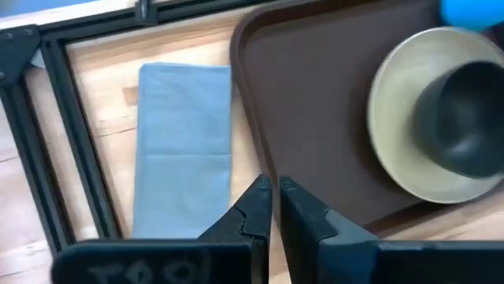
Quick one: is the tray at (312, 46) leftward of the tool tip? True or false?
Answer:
False.
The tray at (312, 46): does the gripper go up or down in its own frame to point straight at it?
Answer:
Up.
